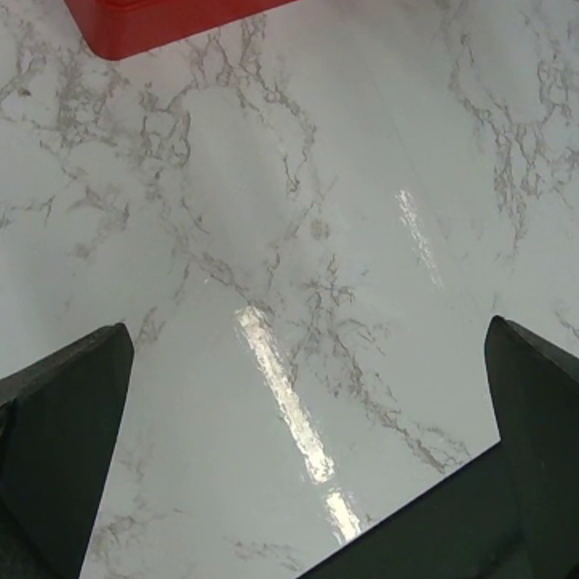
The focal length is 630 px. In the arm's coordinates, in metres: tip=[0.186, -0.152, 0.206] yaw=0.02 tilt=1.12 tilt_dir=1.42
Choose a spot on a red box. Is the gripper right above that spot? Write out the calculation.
Red box: at (122, 24)
Spot straight below the gripper: (181, 368)
Error right in the picture ≈ -0.043 m
Error up in the picture ≈ 0.166 m
Picture right, in the arm's axes = (cos(yaw), sin(yaw)) = (cos(0.02), sin(0.02)) = (1.000, 0.020)
Picture up, in the arm's axes = (-sin(yaw), cos(yaw)) = (-0.020, 1.000)
Move = error right × picture right + error up × picture up = -0.043 × (1.000, 0.020) + 0.166 × (-0.020, 1.000) = (-0.046, 0.165) m
Goal = tip + move = (0.186, -0.152) + (-0.046, 0.165) = (0.140, 0.013) m
Length of the move = √((-0.046)² + 0.165²) = 0.171 m
Lined up (within 0.02 m)? 0.171 ≥ 0.02, so no
